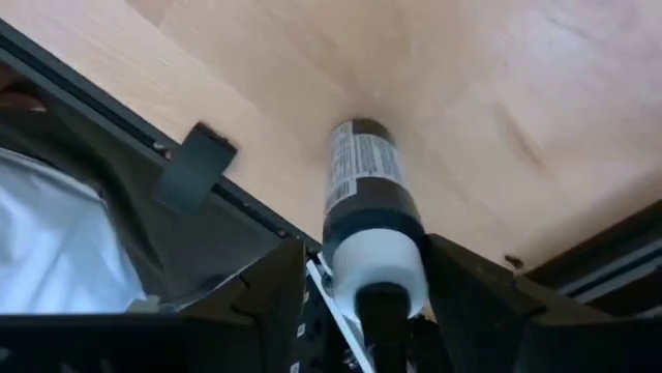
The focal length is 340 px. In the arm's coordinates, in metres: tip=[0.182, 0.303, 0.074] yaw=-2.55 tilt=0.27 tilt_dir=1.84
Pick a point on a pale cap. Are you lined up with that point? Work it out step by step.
Pale cap: pixel (381, 261)
Going straight down, the gripper lands at: (364, 244)
Gap right in the image ≈ 0.004 m
Gap up in the image ≈ 0.013 m, ignoring height (the point only appears below the landing spot because of the viewpoint)
Image right, in the arm's axes = (cos(yaw), sin(yaw)) = (cos(-2.55), sin(-2.55)) = (-0.830, -0.558)
Image up, in the arm's axes = (-sin(yaw), cos(yaw)) = (0.558, -0.830)
Move = gap right × image right + gap up × image up = 0.004 × (-0.830, -0.558) + 0.013 × (0.558, -0.830) = (0.004, -0.013) m
Target = tip + move = (0.182, 0.303) + (0.004, -0.013) = (0.186, 0.290) m
Distance to move = √(0.004² + (-0.013)²) = 0.014 m
Lined up (within 0.02 m)? 0.014 < 0.02, so yes
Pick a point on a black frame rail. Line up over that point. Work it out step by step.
Black frame rail: pixel (88, 93)
Going straight down, the gripper lands at: (364, 244)
Gap right in the image ≈ -0.144 m
Gap up in the image ≈ 0.019 m
Image right, in the arm's axes = (cos(yaw), sin(yaw)) = (cos(-2.55), sin(-2.55)) = (-0.830, -0.558)
Image up, in the arm's axes = (-sin(yaw), cos(yaw)) = (0.558, -0.830)
Move = gap right × image right + gap up × image up = -0.144 × (-0.830, -0.558) + 0.019 × (0.558, -0.830) = (0.130, 0.065) m
Target = tip + move = (0.182, 0.303) + (0.130, 0.065) = (0.312, 0.368) m
Distance to move = √(0.130² + 0.065²) = 0.145 m
Already lined up (within 0.02 m)? 0.145 ≥ 0.02, so no
